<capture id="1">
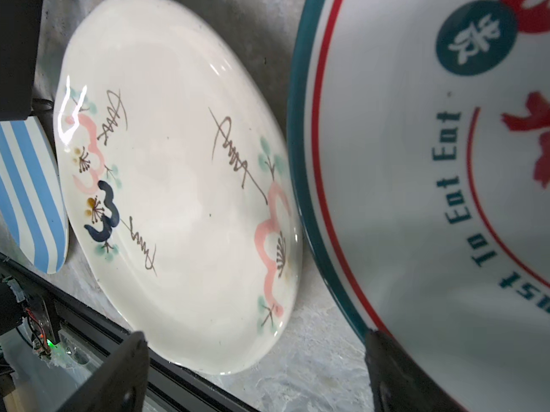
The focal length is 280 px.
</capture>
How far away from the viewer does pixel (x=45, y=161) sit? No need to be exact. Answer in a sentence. Seen from the camera, pixel (x=45, y=161) lies at a depth of 26cm.
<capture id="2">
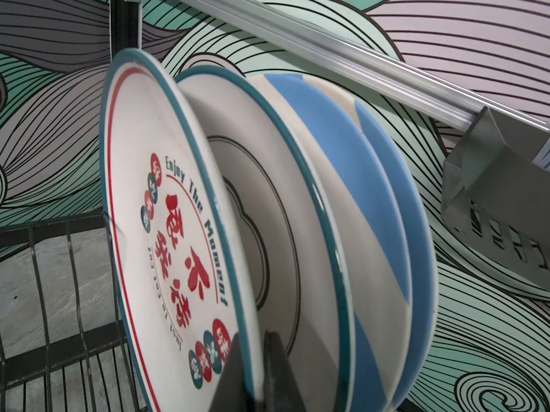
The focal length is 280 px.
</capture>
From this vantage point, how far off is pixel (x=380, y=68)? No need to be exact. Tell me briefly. The scene depth at pixel (x=380, y=68) is 29cm.
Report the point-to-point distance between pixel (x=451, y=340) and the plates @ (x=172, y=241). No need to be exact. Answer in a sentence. Measured point to point, pixel (x=451, y=340) and the plates @ (x=172, y=241) are 43cm apart.
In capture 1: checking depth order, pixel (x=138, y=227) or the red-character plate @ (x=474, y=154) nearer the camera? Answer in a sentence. Comparing pixel (x=138, y=227) and the red-character plate @ (x=474, y=154), the smaller distance from the camera belongs to the red-character plate @ (x=474, y=154).
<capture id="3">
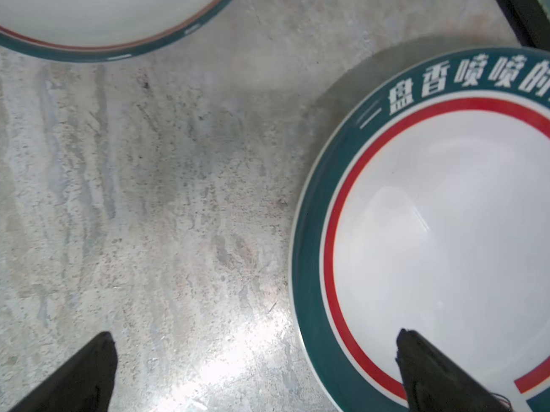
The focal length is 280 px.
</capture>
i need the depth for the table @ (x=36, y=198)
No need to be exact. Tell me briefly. The table @ (x=36, y=198) is at a depth of 15cm.
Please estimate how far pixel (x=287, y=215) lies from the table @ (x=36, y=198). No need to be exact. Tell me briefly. The distance from pixel (x=287, y=215) to the table @ (x=36, y=198) is 14cm.
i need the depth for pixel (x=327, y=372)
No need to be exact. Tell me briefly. The scene depth at pixel (x=327, y=372) is 15cm.
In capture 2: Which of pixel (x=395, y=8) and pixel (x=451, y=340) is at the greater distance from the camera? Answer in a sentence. Between pixel (x=451, y=340) and pixel (x=395, y=8), the one that lies farther from the camera is pixel (x=451, y=340).
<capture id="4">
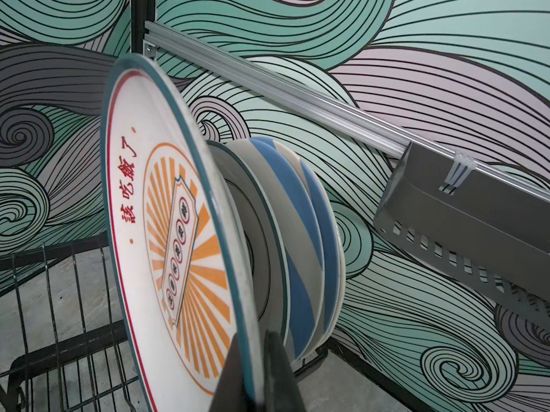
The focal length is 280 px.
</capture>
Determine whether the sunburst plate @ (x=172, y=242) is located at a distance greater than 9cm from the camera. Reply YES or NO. YES
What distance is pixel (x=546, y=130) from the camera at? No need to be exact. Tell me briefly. The estimated depth of pixel (x=546, y=130) from the camera is 33cm.
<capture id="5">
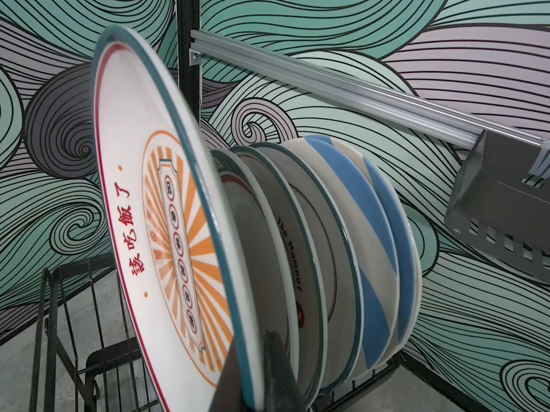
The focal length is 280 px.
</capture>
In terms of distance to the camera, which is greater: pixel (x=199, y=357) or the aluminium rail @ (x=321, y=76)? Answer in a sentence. When pixel (x=199, y=357) and the aluminium rail @ (x=321, y=76) are compared by camera distance, the farther is the aluminium rail @ (x=321, y=76).
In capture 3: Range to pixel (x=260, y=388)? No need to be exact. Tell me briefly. The depth of pixel (x=260, y=388) is 17cm.
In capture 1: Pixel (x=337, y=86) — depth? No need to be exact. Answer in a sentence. Seen from the camera, pixel (x=337, y=86) lies at a depth of 9cm.
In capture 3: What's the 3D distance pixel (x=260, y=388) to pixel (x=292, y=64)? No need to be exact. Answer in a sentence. The segment joining pixel (x=260, y=388) and pixel (x=292, y=64) has a length of 17cm.
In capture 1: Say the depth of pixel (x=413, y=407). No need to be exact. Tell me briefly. Pixel (x=413, y=407) has a depth from the camera of 7cm.
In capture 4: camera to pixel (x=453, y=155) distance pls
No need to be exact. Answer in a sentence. Seen from the camera, pixel (x=453, y=155) lies at a depth of 35cm.
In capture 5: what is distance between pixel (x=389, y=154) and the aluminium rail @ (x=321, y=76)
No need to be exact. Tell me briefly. Going straight from pixel (x=389, y=154) to the aluminium rail @ (x=321, y=76) covers 15cm.
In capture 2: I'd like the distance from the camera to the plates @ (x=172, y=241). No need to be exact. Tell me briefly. The plates @ (x=172, y=241) appear at a camera distance of 16cm.
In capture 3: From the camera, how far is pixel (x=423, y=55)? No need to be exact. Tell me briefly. Looking through the camera, pixel (x=423, y=55) is about 16cm away.
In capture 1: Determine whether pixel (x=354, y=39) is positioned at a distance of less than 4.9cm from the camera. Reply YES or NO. NO
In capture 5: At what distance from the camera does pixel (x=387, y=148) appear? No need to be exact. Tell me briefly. The range from the camera to pixel (x=387, y=148) is 43cm.
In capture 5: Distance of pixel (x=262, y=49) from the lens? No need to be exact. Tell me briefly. The estimated depth of pixel (x=262, y=49) from the camera is 45cm.
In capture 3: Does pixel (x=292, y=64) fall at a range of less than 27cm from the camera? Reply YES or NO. YES
